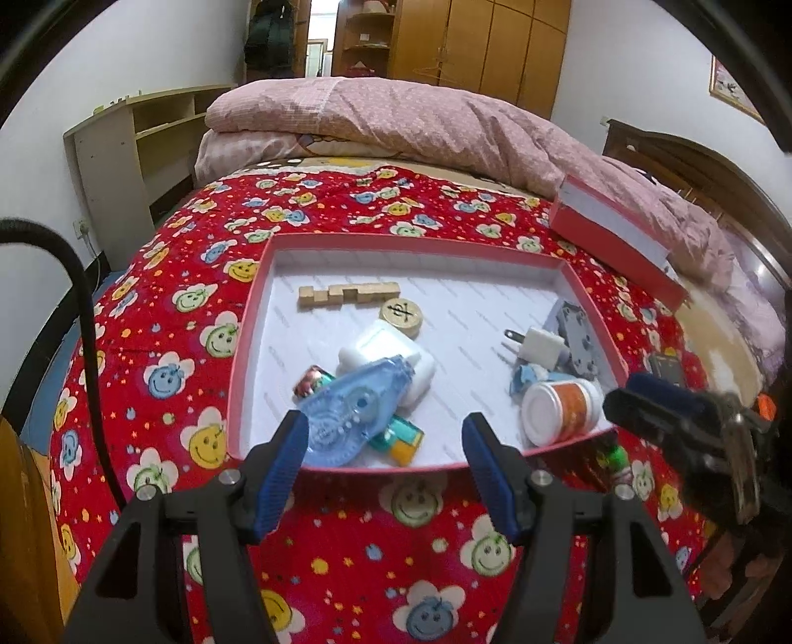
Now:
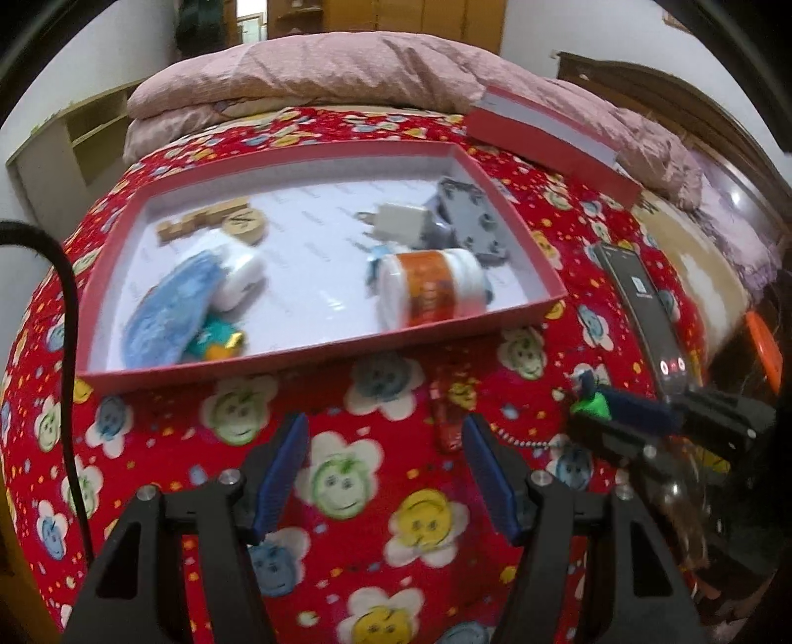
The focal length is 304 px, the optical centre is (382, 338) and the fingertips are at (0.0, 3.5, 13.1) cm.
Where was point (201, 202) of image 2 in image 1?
[335, 270]
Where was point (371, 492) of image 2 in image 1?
[512, 557]
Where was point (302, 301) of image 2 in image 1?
[462, 404]
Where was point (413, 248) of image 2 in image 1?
[551, 373]
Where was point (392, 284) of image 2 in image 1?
[544, 409]
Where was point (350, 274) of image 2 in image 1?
[497, 383]
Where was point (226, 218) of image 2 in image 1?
[381, 304]
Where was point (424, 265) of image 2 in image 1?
[571, 399]
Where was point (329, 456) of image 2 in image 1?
[488, 533]
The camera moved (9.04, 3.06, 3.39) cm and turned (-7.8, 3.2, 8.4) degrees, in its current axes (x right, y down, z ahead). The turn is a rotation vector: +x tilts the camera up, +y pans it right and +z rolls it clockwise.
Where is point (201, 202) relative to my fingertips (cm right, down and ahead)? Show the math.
Match in image 1: (335, 270)
Lens distortion: too large to triangulate
Depth ≈ 20.0 cm
Right of the camera ≈ -15.0 cm
Down from the camera ≈ -11.2 cm
From the fingertips = (right, down, depth) − fingertips = (-15.0, -11.2, 20.0) − (0.0, 3.5, 13.1) = (-15.0, -14.7, 6.9) cm
Would the fingertips close on that exact spot? no
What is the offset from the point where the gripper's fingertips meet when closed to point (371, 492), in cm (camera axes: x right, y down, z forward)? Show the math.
Match in image 1: (512, 557)
Lens distortion: too large to triangulate
Depth ≈ 12.1 cm
Right of the camera ≈ -0.5 cm
Down from the camera ≈ 6.7 cm
From the fingertips = (right, down, depth) − fingertips = (-0.5, 6.7, 12.1) − (0.0, 3.5, 13.1) = (-0.5, 3.2, -1.0) cm
Would the fingertips close on that exact spot? no
